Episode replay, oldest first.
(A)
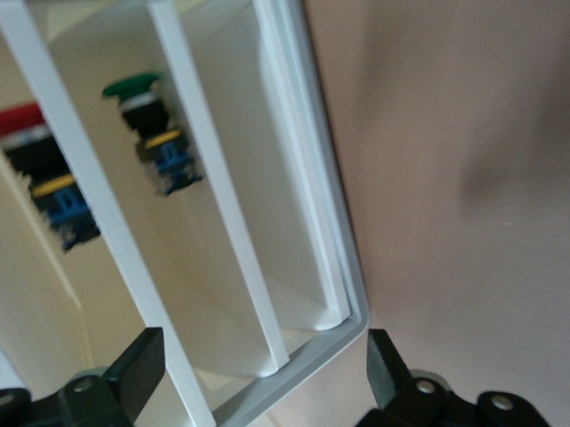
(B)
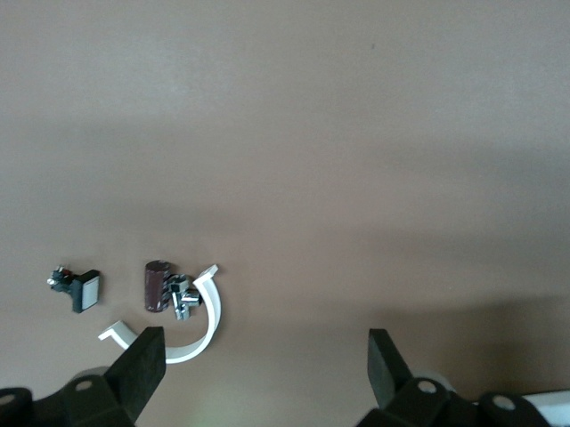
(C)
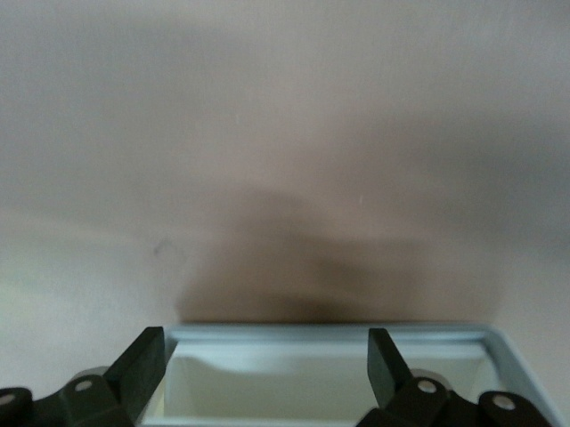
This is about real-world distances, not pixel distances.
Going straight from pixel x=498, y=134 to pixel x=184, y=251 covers 22.8 centimeters.
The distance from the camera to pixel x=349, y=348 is 27.3 centimeters.
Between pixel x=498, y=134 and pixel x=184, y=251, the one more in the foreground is pixel x=498, y=134.
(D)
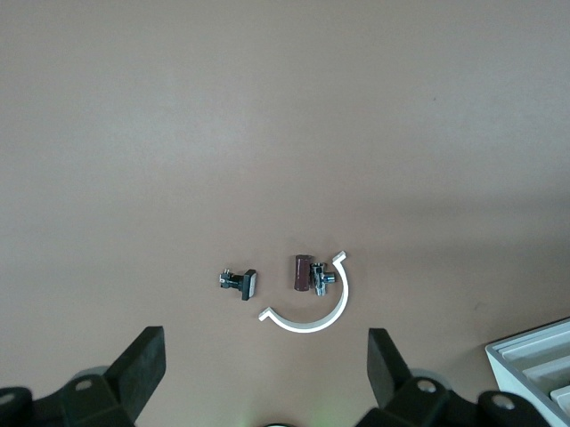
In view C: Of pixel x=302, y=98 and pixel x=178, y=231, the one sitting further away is pixel x=178, y=231.
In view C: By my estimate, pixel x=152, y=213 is 25.3 centimeters from the camera.
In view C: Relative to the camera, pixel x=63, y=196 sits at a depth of 25.4 centimeters.
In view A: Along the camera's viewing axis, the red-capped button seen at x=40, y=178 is 18.3 centimeters out.
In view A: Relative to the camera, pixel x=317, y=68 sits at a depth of 23.2 centimeters.
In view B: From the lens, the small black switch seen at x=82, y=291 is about 44.1 centimeters away.
